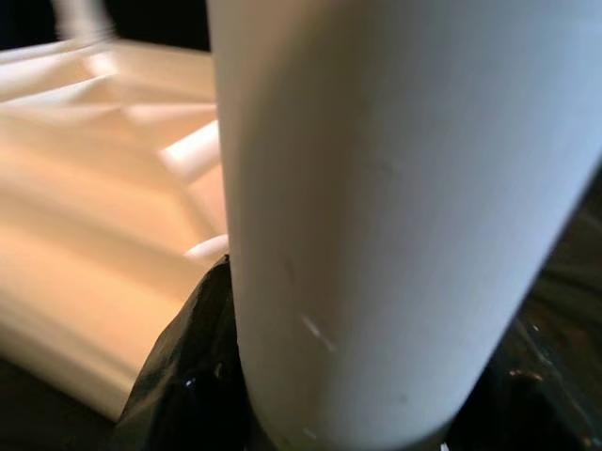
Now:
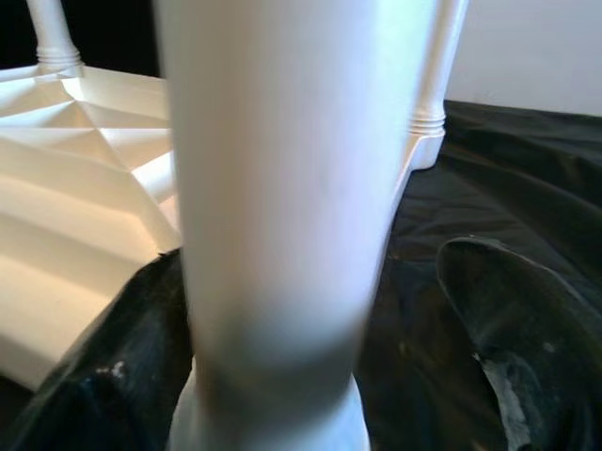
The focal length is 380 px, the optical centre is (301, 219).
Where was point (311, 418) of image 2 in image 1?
out of view
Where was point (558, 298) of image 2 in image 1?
on the gripper
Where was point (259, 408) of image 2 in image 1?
out of view
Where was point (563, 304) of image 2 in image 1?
on the gripper
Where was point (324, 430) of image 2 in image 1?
out of view
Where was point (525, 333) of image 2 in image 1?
on the gripper
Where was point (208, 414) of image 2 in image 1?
out of view
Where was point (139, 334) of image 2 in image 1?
on the gripper
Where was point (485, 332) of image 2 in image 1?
on the gripper
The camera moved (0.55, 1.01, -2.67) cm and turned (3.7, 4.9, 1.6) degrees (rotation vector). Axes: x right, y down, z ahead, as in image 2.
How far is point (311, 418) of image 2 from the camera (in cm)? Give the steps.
Same point in image 1: out of view, so can't triangulate
Estimated depth ≈ 7.3 cm
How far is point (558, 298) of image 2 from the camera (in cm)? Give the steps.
Same point in image 1: it moves with the camera, so can't triangulate
Estimated depth ≈ 6.5 cm
